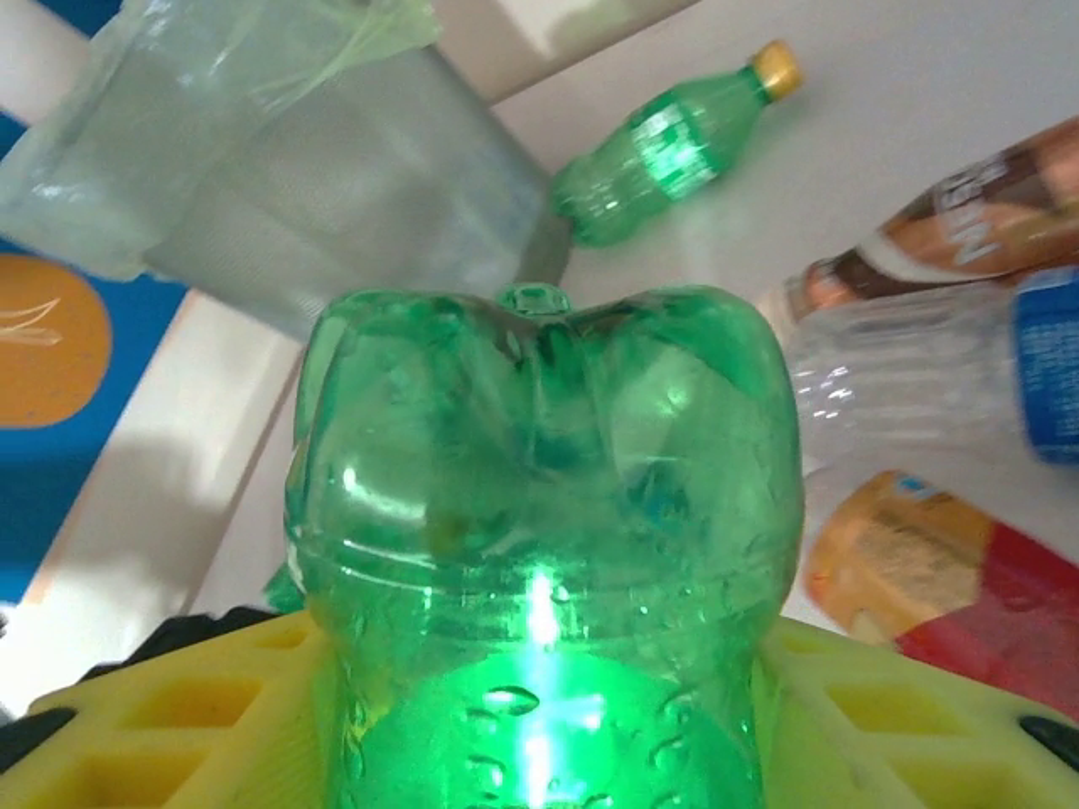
Express the location of the green bottle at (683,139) relative to the camera as a 3D vector in millimeters, with the axes being x right, y down, z forward.
84, -151, 376
